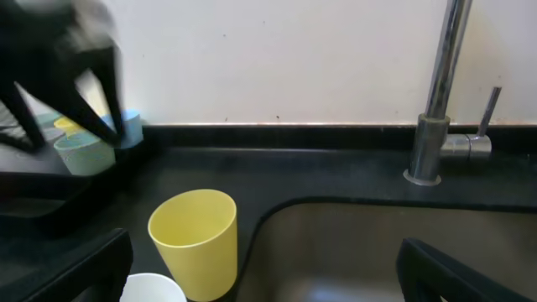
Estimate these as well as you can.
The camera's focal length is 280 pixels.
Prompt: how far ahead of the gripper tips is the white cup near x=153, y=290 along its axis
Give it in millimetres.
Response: 46 mm

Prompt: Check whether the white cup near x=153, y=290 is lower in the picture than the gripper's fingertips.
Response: yes

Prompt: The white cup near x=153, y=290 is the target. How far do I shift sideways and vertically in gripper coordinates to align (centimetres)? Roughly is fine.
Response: left: 8 cm, then down: 10 cm

